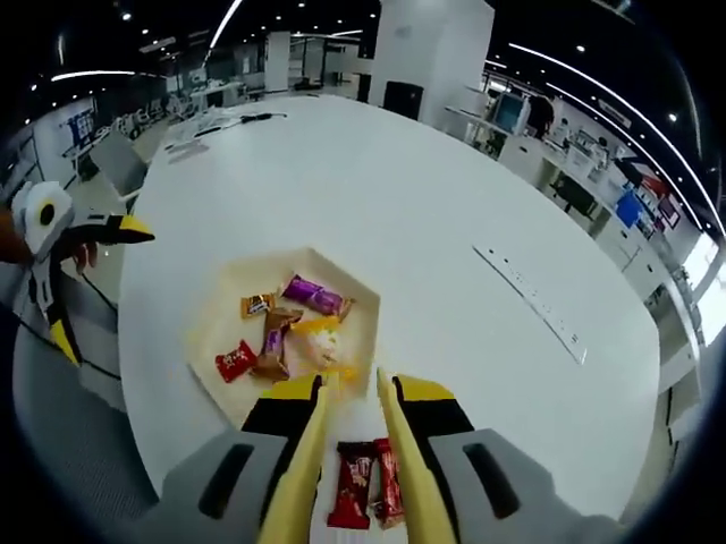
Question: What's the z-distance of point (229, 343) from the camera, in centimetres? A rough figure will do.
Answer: The depth is 23 centimetres.

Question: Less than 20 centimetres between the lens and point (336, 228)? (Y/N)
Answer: N

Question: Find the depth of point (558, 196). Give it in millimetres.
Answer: Depth: 2161 millimetres.

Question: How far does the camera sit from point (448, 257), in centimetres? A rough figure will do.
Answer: 37 centimetres from the camera.

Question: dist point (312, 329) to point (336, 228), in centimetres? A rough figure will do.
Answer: That's roughly 20 centimetres.

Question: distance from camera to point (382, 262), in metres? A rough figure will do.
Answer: 0.34 metres from the camera.

